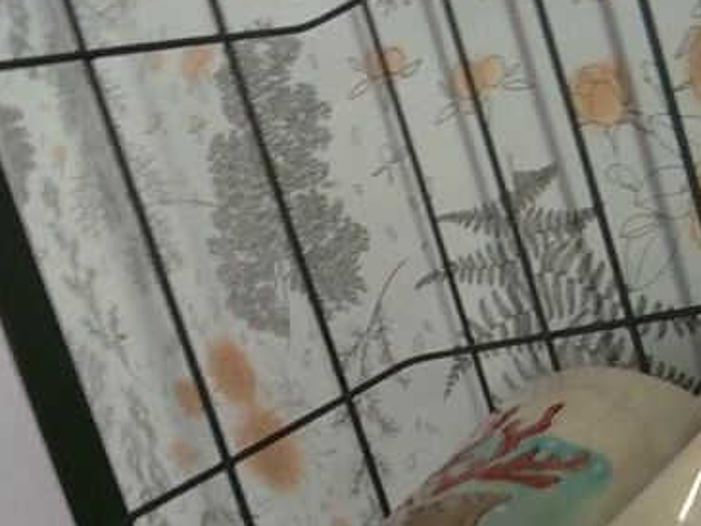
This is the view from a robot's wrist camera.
**Question:** Which would the camera see as farther away: the point at x=392, y=79 or the point at x=187, y=329?
**Answer:** The point at x=187, y=329

**Question:** Depth to the point at x=314, y=331, please. I need it in inches.
**Answer:** 13.8 inches

**Question:** what's the real distance the point at x=671, y=54 to the point at x=669, y=361
I need it in inches.
**Answer:** 3.6 inches

**Question:** Which of the point at x=304, y=18 and the point at x=632, y=98 is the camera farther from?
**Answer:** The point at x=304, y=18

**Question:** So how far away from us is the point at x=669, y=361 in this picture? I need it in inches.
**Answer:** 10.2 inches

